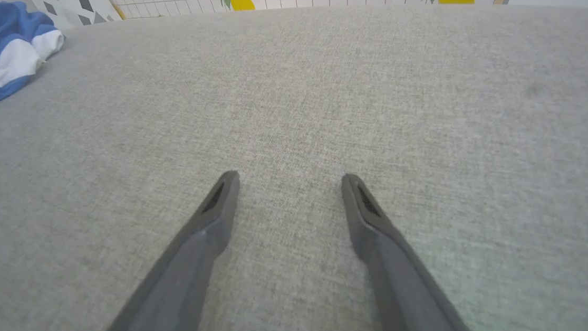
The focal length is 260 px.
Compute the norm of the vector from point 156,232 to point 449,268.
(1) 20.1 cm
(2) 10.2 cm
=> (2)
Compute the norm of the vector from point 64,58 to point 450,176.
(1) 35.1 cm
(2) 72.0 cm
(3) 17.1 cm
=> (1)
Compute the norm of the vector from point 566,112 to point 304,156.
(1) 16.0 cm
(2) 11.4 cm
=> (2)
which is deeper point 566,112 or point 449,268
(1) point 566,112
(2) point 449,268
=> (1)
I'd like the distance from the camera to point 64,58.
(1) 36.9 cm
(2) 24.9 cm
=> (2)
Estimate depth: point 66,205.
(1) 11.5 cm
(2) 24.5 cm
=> (1)
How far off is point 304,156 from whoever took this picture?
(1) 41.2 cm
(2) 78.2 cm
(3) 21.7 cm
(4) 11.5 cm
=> (4)
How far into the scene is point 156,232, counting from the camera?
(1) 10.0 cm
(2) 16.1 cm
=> (1)
